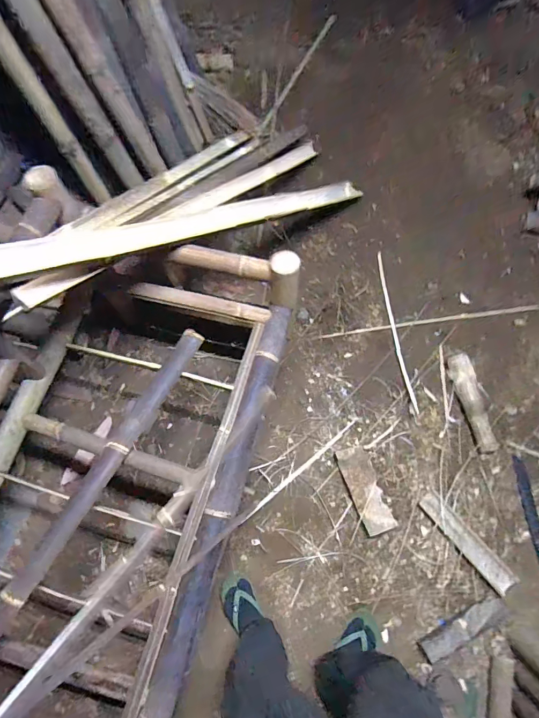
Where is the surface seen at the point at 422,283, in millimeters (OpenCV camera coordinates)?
(588, -272, 1607)

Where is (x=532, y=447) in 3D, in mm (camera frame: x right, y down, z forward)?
(907, 319, 1361)

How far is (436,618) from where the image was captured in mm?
1109

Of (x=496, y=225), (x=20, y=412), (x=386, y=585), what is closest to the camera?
(x=20, y=412)

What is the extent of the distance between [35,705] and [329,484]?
43.48 inches

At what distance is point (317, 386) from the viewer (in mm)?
1442

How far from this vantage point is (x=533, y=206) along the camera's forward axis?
1.665m

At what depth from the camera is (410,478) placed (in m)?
1.309

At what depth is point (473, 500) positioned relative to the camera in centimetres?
126.6

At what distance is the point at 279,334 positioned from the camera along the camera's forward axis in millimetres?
1168

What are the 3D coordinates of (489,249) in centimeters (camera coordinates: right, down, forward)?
(85.9, -40.6, 166.1)

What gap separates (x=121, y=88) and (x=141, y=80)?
0.109 meters

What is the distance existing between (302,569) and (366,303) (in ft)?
3.281

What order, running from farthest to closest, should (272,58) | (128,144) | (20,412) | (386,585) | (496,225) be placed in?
(272,58), (496,225), (128,144), (386,585), (20,412)

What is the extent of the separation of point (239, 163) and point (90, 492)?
135.2cm

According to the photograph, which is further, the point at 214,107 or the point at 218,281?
the point at 214,107

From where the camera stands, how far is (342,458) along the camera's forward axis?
128.6 cm

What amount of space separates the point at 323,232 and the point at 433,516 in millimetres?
1155

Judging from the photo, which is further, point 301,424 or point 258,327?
point 301,424

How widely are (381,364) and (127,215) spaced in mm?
971

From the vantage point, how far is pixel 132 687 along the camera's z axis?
0.772m

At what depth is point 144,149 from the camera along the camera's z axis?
152.9 cm

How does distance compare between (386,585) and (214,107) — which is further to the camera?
(214,107)
